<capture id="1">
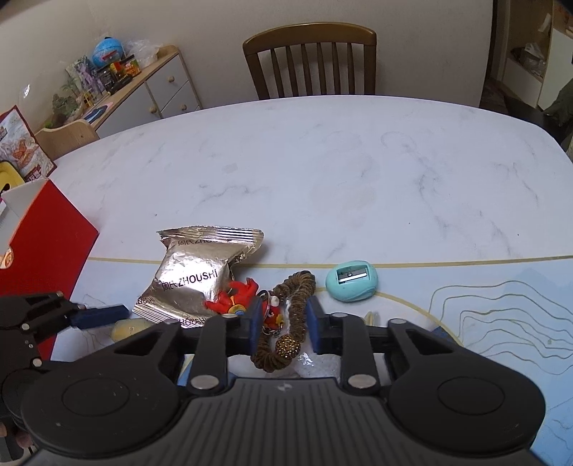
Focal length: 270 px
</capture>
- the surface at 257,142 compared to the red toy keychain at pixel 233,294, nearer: red toy keychain at pixel 233,294
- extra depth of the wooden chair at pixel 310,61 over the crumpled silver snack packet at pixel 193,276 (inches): 23.4
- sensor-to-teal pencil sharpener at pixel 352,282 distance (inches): 7.1
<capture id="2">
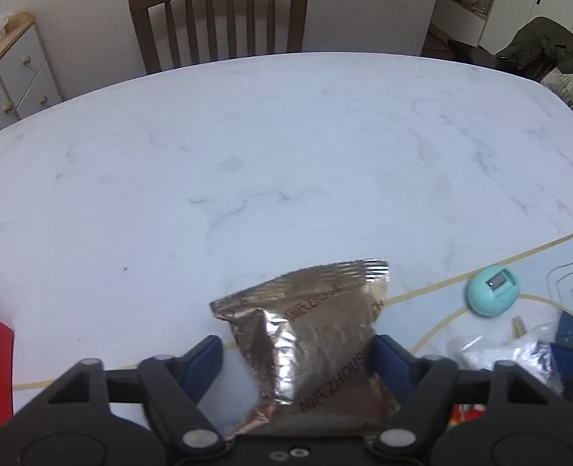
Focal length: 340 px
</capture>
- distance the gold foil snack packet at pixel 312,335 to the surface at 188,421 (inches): 2.9
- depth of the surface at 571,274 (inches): 7.7
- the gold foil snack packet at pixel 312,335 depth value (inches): 5.1
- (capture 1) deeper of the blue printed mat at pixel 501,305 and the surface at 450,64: surface at 450,64
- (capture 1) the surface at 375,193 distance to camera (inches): 9.7
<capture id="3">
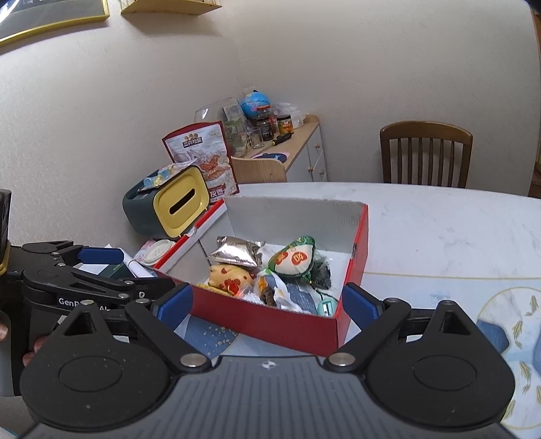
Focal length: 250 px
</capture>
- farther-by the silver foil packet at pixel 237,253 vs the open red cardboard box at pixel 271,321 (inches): 5.7
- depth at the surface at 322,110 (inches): 43.1
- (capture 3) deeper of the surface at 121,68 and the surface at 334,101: surface at 334,101
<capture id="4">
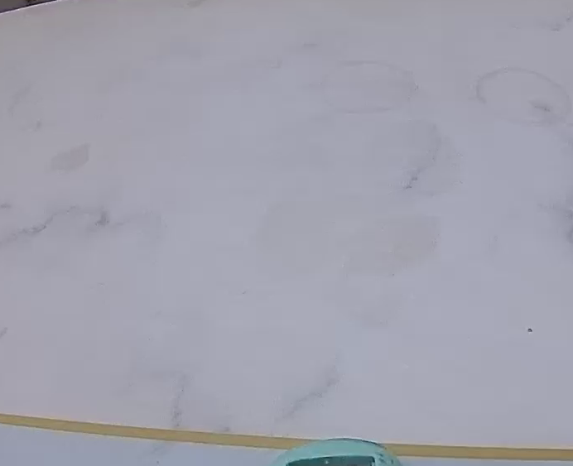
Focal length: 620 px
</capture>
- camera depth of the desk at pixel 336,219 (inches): 8.9
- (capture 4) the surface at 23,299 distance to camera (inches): 8.8
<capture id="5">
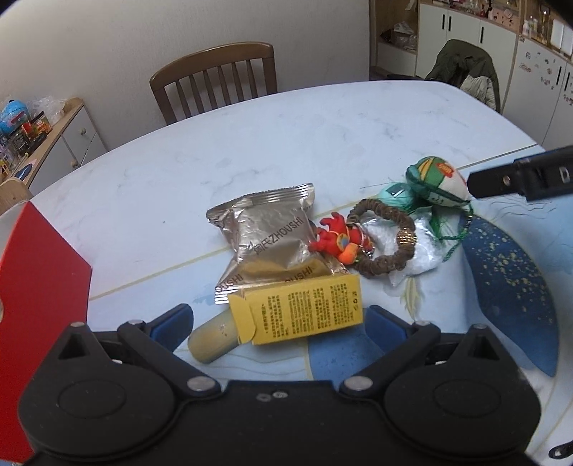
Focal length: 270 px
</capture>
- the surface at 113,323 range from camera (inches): 7.5
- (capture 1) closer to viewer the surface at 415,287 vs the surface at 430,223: surface at 415,287
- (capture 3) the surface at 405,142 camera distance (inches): 37.8
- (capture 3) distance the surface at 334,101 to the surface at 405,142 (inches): 14.8
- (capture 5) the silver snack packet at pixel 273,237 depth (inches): 7.1
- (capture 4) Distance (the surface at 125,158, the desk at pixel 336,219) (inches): 4.0
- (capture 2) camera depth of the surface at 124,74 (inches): 32.9
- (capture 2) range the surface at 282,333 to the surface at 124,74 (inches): 39.4
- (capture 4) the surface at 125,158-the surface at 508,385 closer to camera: surface at 508,385
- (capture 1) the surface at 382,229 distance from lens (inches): 8.8
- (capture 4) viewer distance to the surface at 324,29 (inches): 12.3
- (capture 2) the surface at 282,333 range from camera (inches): 5.1
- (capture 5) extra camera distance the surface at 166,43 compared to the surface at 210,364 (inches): 20.5
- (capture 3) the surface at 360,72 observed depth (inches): 36.1
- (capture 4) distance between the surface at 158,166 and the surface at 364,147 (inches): 3.4
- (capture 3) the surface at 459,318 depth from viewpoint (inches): 2.6
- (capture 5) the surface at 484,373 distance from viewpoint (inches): 2.0
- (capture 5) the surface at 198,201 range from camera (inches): 10.4
